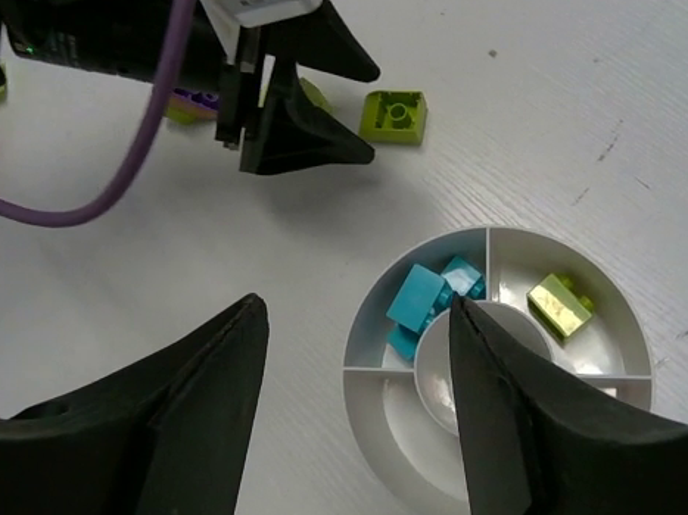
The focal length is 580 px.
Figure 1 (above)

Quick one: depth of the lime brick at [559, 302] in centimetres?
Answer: 30.5
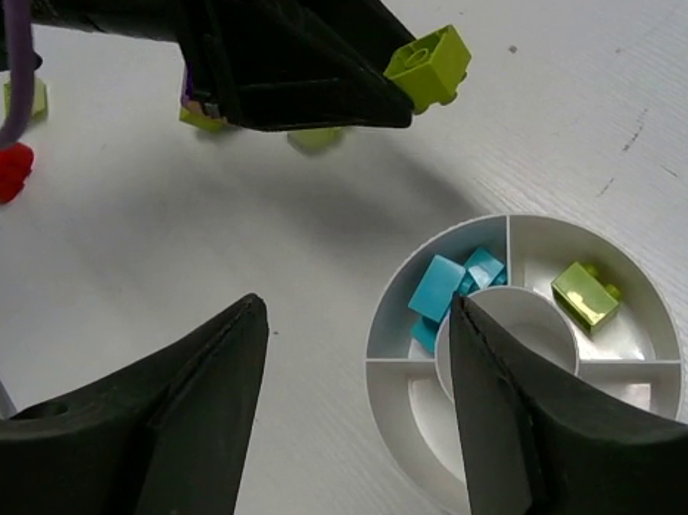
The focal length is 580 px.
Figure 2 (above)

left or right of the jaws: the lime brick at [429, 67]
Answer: right
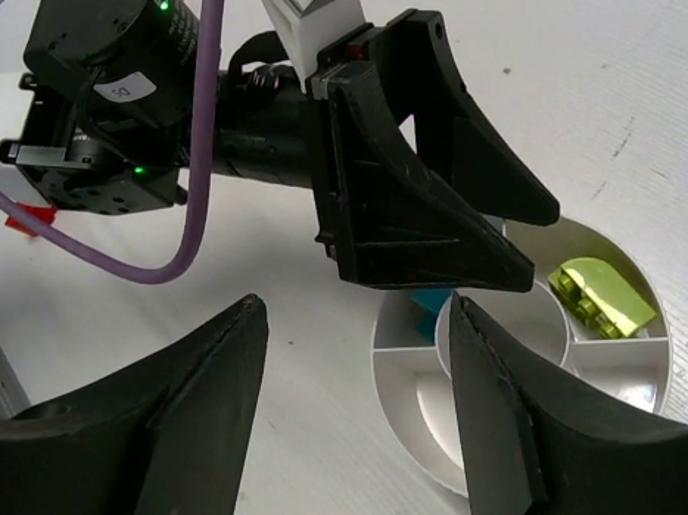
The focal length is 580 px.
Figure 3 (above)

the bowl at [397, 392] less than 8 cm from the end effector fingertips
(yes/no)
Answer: no
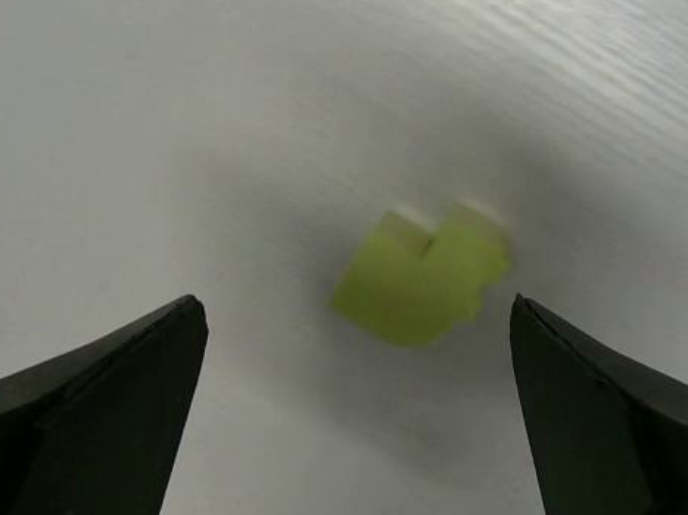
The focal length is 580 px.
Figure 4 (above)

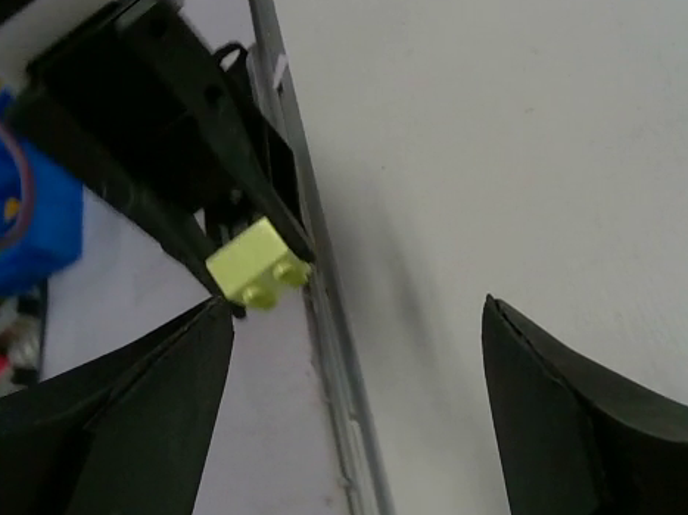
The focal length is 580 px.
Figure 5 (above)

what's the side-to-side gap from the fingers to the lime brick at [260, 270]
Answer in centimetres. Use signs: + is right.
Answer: -4.4
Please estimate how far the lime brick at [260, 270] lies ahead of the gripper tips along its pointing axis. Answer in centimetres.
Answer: 6.0
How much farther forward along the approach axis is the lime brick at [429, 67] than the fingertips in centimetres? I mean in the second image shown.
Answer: 13.4
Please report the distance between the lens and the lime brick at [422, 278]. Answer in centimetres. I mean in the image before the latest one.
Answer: 18.1
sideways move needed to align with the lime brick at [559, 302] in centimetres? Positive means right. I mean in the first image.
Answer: +9.9
